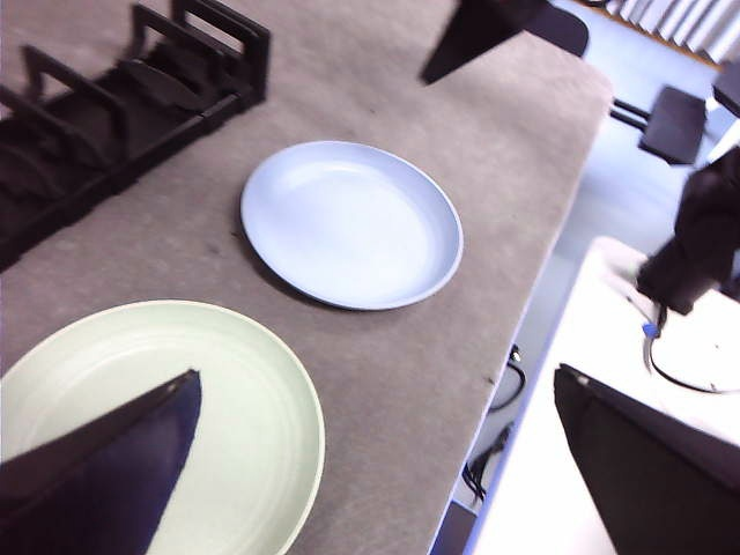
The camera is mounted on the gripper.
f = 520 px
To aim at the black plate rack @ (75, 147), where should the TCP go, across and up or down?
=> left by 226mm, then up by 25mm
Does the pale green plate @ (60, 375) lie closer than 500mm to the tips of the claw? (Y/N)
=> Y
The black plate rack @ (75, 147): how far in front of the fingers, along the direction the hand points?
=> about 296mm
